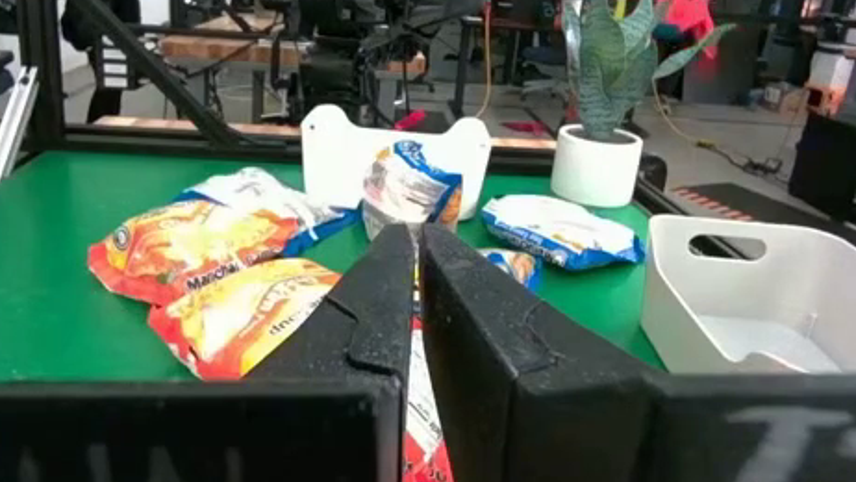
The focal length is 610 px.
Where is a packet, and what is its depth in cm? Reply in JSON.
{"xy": [547, 225], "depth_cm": 55.4}
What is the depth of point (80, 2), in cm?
69.5
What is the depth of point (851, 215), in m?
3.087
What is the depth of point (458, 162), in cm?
56.3
